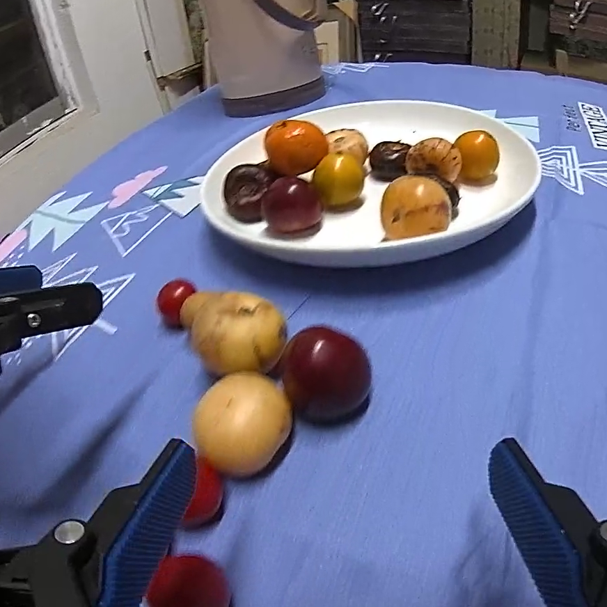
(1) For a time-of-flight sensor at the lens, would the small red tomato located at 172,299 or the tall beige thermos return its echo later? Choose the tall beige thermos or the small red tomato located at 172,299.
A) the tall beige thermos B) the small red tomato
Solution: A) the tall beige thermos
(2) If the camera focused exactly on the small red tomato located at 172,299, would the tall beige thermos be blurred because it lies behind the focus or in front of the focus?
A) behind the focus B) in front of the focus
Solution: A) behind the focus
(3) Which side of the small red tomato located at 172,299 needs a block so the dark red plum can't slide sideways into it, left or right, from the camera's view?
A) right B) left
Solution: A) right
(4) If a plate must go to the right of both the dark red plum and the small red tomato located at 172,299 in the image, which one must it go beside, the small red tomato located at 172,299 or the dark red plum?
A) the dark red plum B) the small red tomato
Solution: A) the dark red plum
